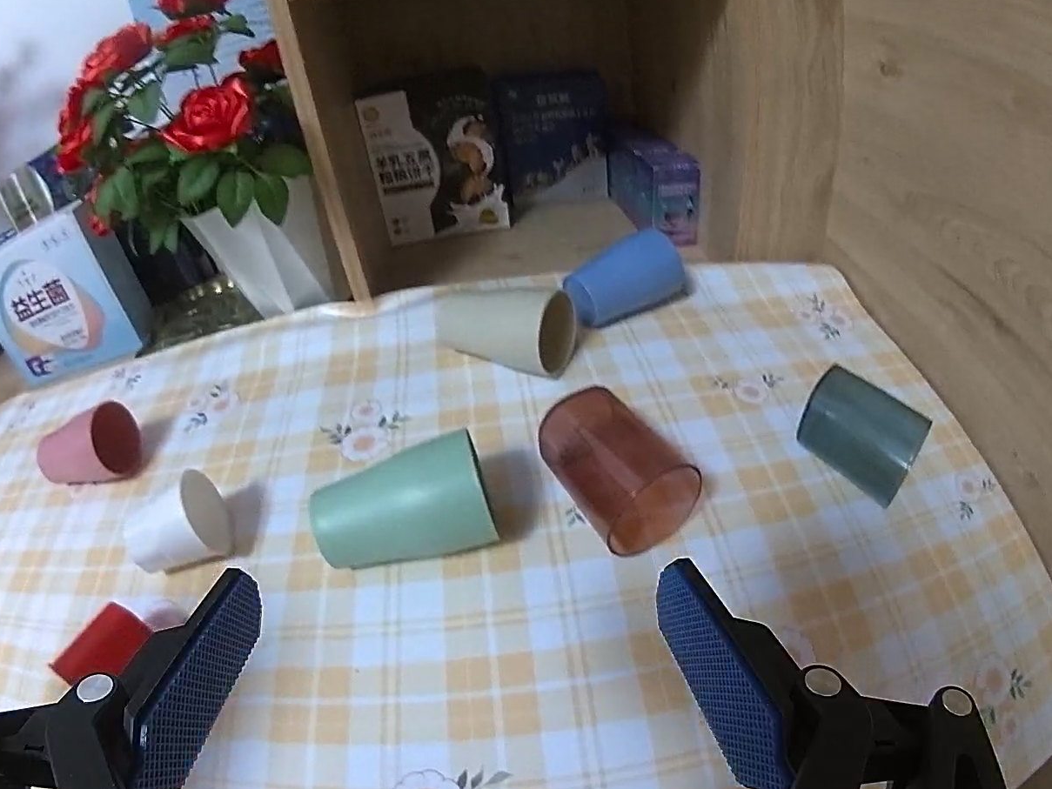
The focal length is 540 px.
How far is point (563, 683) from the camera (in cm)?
26.6
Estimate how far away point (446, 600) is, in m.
0.315
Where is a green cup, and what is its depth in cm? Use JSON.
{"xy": [405, 503], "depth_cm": 30.1}
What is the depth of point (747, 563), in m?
0.292
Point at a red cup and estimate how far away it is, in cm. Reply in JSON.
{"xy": [101, 642], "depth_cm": 26.2}
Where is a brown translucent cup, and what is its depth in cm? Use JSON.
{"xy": [619, 481], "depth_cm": 28.4}
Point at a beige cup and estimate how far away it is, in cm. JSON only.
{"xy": [514, 333], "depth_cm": 41.3}
